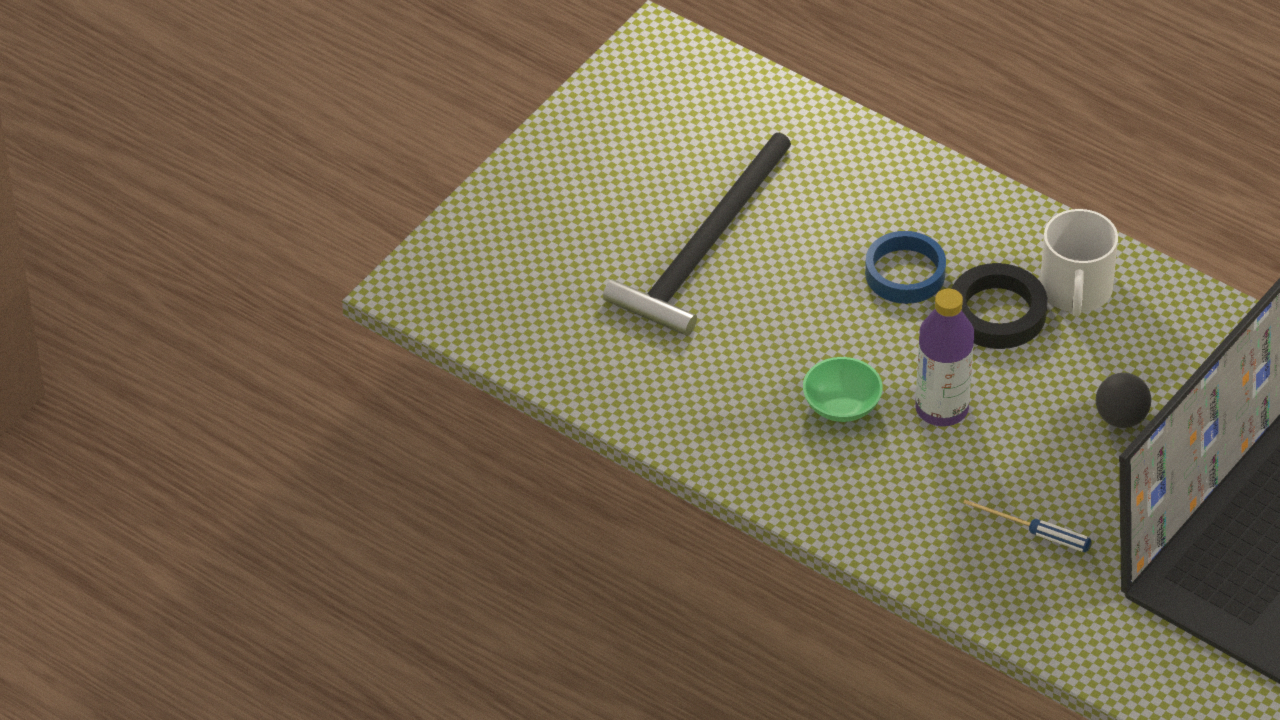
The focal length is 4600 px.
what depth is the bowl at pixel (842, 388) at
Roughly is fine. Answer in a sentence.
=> The bowl at pixel (842, 388) appears at a camera distance of 5.2 metres.
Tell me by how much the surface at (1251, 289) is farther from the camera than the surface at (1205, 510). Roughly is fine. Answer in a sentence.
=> Taking the surface at (1205, 510) as the reference, the surface at (1251, 289) is farther away by 1.1 metres.
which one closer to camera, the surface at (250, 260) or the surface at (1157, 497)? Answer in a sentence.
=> Comparing the surface at (250, 260) with the surface at (1157, 497), the nearer to the camera is the surface at (1157, 497).
